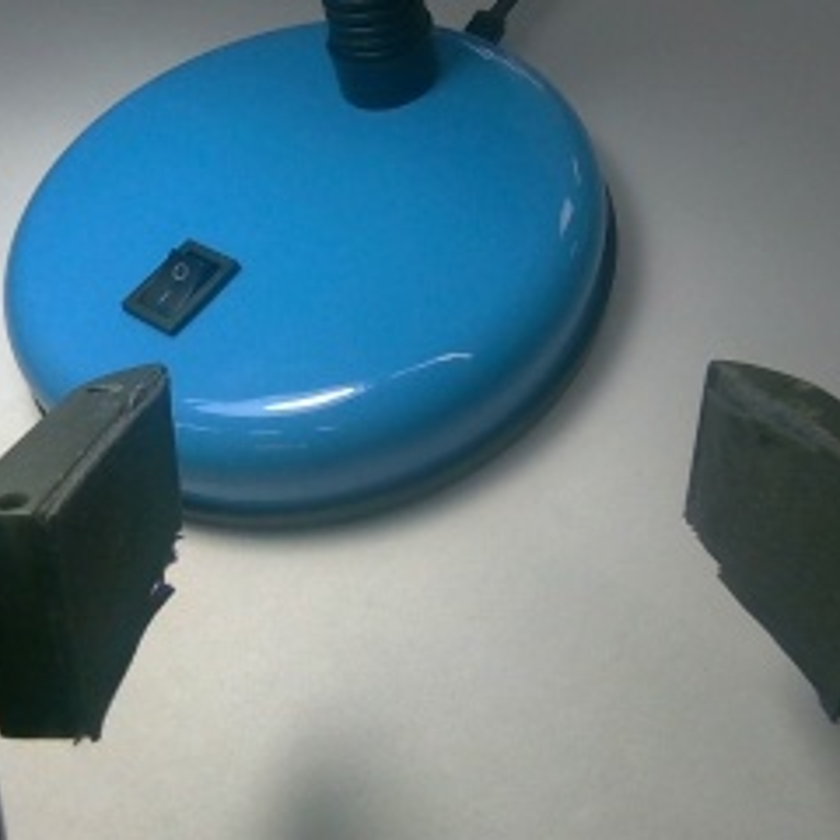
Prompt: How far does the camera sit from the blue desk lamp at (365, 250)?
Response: I'd say 15.5 centimetres.

